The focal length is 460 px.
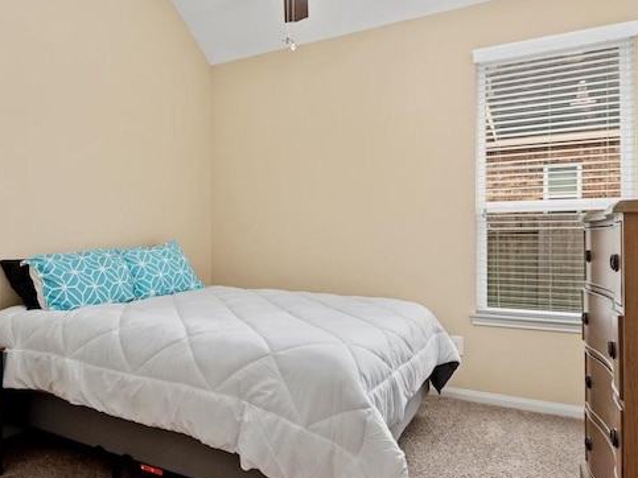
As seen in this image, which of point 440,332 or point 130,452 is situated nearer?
point 130,452

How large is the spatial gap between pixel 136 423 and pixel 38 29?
2.29 m

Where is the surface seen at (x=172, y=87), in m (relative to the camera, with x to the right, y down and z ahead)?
(-1.17, -1.20, 3.62)

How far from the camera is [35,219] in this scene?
2.59m

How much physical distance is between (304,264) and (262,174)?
0.84 metres

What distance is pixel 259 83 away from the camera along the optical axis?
383cm

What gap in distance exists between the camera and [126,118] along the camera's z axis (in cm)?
319

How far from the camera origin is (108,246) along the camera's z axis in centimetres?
305

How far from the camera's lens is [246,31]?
3676mm

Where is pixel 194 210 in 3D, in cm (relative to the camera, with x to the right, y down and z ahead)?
(-106, -24, 388)

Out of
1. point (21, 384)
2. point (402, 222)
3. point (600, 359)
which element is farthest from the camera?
point (402, 222)

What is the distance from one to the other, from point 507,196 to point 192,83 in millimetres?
2620

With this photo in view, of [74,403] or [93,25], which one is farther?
[93,25]

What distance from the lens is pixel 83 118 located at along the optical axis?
113 inches

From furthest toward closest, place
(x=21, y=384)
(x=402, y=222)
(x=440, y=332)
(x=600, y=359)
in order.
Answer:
(x=402, y=222), (x=440, y=332), (x=21, y=384), (x=600, y=359)

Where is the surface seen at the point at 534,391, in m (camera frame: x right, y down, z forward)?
(1.34, 0.96, 3.00)

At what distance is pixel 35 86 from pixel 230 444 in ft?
7.57

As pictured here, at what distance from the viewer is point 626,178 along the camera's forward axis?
9.26ft

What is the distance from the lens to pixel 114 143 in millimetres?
3094

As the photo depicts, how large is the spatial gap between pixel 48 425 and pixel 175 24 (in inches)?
119

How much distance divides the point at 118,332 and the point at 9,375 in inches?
26.3

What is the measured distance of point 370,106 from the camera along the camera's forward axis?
343 cm

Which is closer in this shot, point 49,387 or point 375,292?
point 49,387
